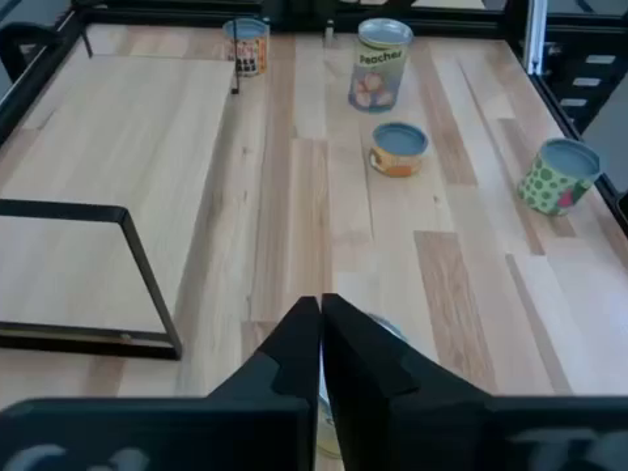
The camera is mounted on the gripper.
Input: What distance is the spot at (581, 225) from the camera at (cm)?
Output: Looks like 48.1 cm.
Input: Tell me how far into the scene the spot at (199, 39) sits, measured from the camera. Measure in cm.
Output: It's roughly 69.2 cm from the lens.
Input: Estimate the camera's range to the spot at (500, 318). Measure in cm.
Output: Looks like 39.5 cm.
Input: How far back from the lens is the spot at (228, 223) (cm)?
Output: 44.2 cm or so.
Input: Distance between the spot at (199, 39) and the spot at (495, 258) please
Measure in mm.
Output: Just about 569 mm.
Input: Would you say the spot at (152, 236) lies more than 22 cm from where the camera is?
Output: yes
